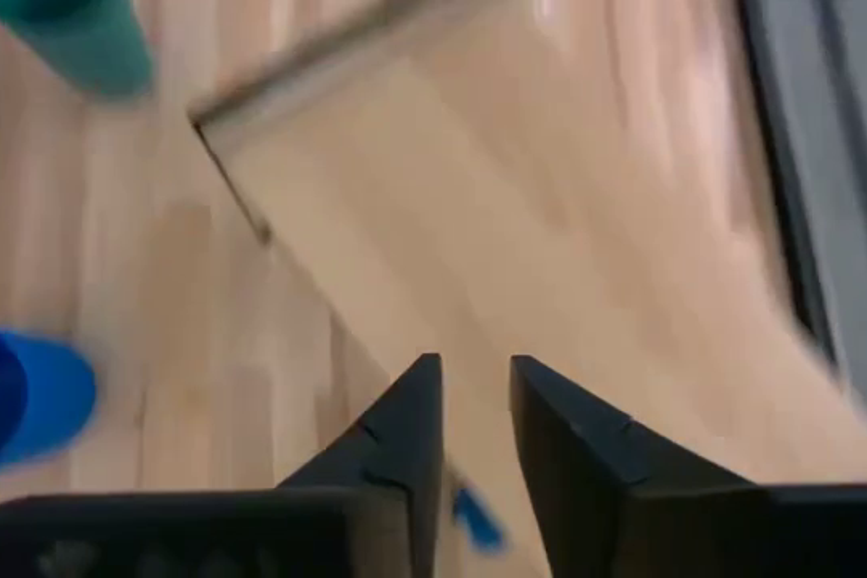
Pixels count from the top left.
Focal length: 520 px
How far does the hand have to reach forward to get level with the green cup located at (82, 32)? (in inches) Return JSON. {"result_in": 10.2}
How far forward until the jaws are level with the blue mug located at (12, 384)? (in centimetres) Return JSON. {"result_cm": 20.8}
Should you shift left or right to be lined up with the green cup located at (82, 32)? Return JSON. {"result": "left"}
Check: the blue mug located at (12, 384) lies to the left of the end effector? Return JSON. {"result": true}
